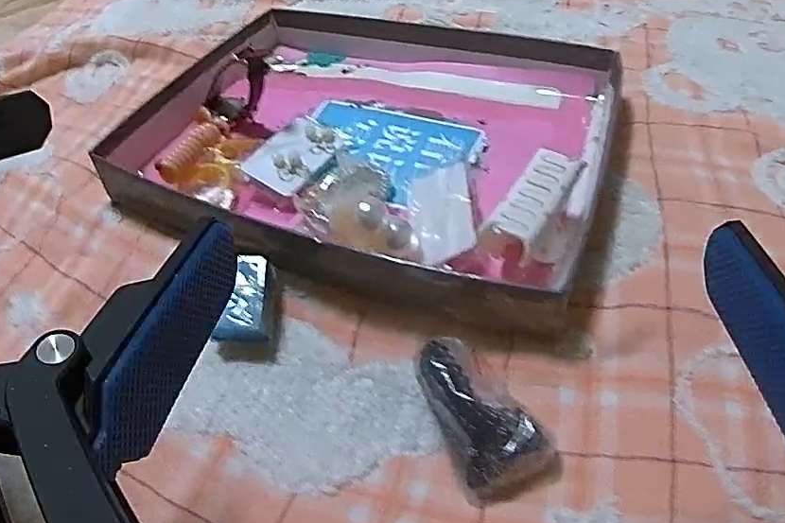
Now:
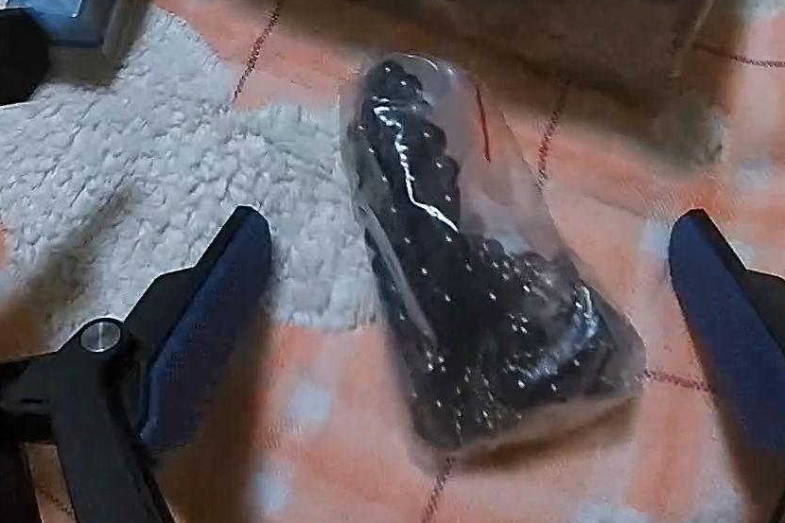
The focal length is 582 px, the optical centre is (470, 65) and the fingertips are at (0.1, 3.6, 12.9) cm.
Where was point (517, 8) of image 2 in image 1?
[485, 310]
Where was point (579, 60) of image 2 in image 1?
[516, 325]
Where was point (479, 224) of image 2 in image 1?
[481, 400]
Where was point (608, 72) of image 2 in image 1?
[529, 329]
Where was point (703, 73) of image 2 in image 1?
[578, 318]
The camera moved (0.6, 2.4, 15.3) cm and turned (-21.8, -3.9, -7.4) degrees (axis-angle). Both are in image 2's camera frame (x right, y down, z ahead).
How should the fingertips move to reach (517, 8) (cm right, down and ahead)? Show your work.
In image 1: (485, 310)
Lens distortion: too large to triangulate
Estimated depth ≈ 11.9 cm
Right of the camera = (x − centre x) × depth ÷ focal length = (517 − 470) × 11.9 ÷ 582 = 1.0 cm
Down from the camera = (y − centre y) × depth ÷ focal length = (8 − 65) × 11.9 ÷ 582 = -1.2 cm
Offset = (right, down, depth) − fingertips = (1.0, -1.2, 11.9) − (0.1, 3.6, 12.9) = (0.9, -4.8, -1.0) cm
Between the fingers? no
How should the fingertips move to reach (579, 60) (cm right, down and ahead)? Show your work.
In image 1: (516, 325)
Lens distortion: too large to triangulate
Estimated depth ≈ 12.4 cm
Right of the camera = (x − centre x) × depth ÷ focal length = (579 − 470) × 12.4 ÷ 582 = 2.3 cm
Down from the camera = (y − centre y) × depth ÷ focal length = (60 − 65) × 12.4 ÷ 582 = -0.1 cm
Offset = (right, down, depth) − fingertips = (2.3, -0.1, 12.4) − (0.1, 3.6, 12.9) = (2.2, -3.7, -0.5) cm
Between the fingers? no
